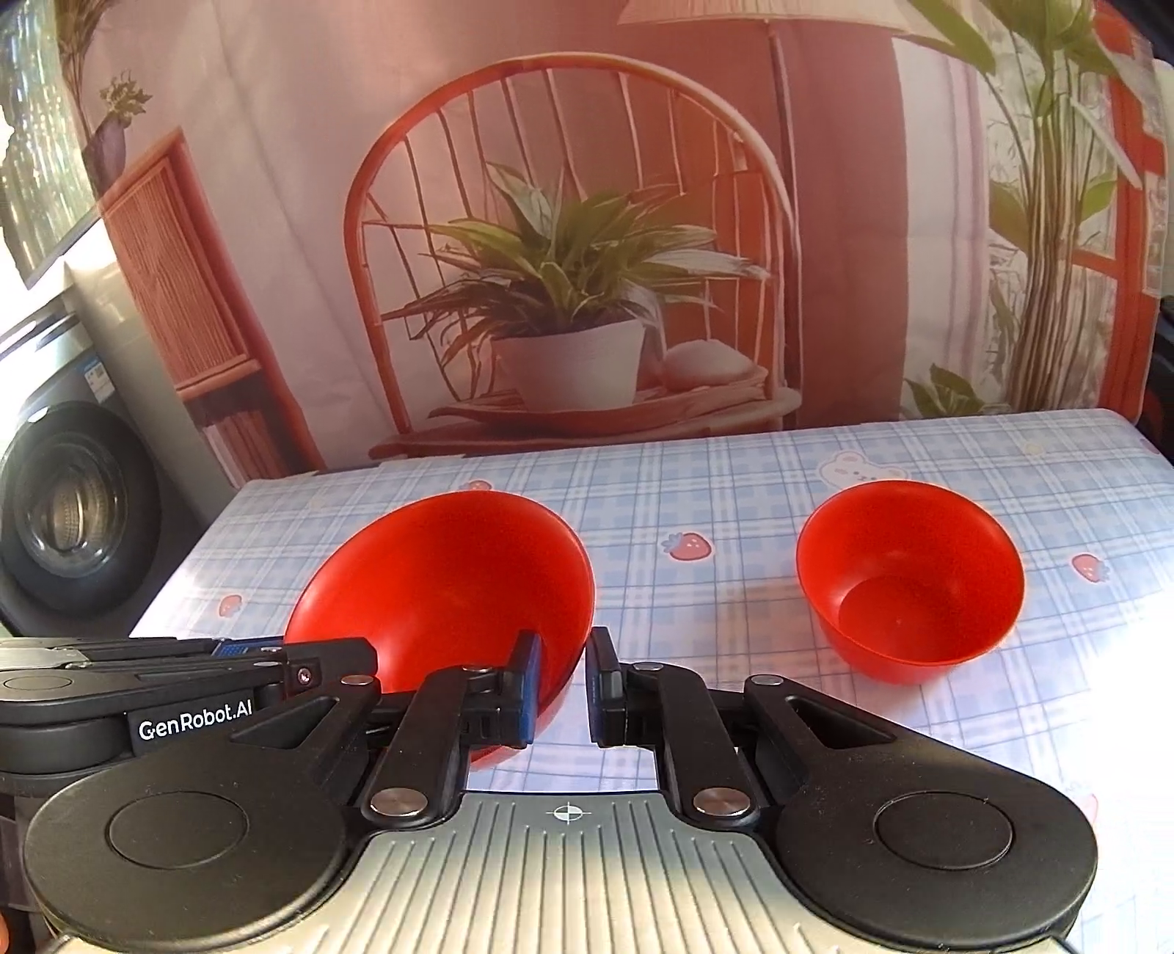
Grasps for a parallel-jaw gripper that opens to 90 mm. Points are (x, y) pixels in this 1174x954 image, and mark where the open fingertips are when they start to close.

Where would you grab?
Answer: [[770, 616], [849, 607]]

